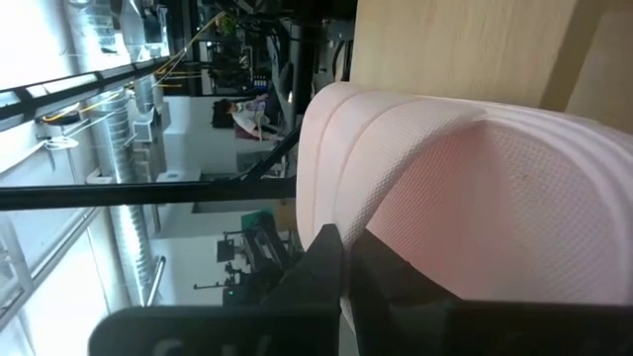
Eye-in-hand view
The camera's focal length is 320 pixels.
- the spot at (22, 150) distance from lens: 111 inches
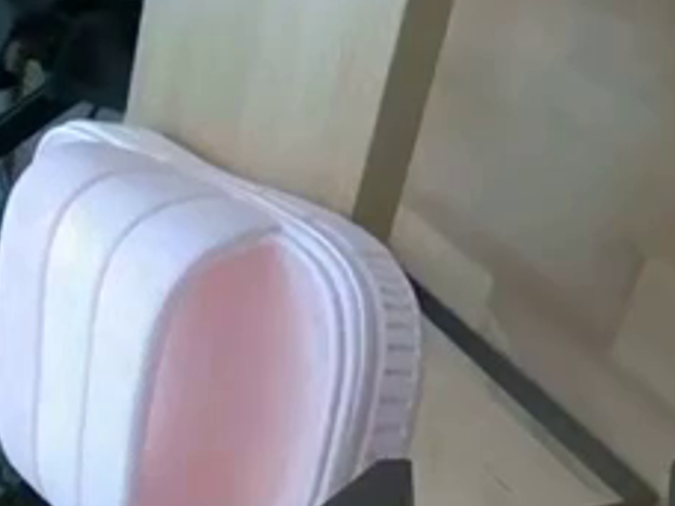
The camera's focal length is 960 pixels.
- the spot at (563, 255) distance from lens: 15 inches
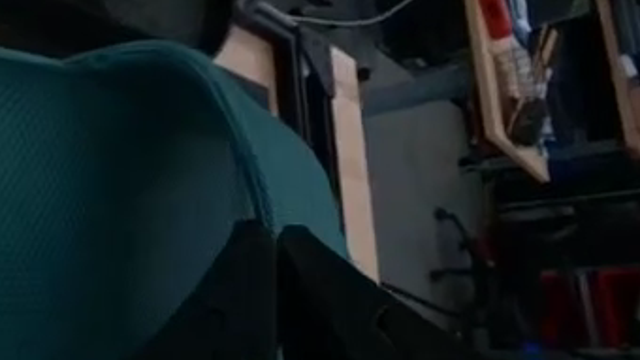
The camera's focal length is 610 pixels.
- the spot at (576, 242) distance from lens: 153 inches
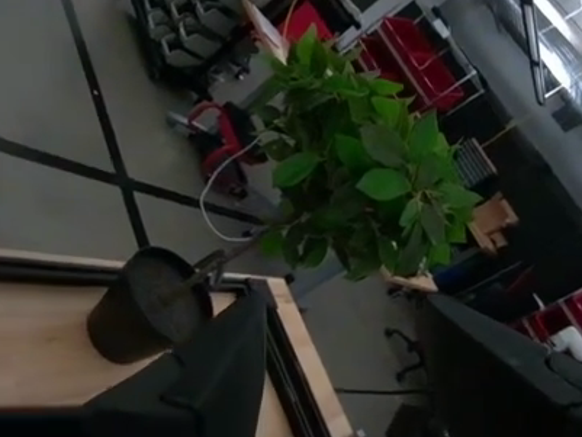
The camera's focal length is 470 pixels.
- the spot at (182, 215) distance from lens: 99 inches
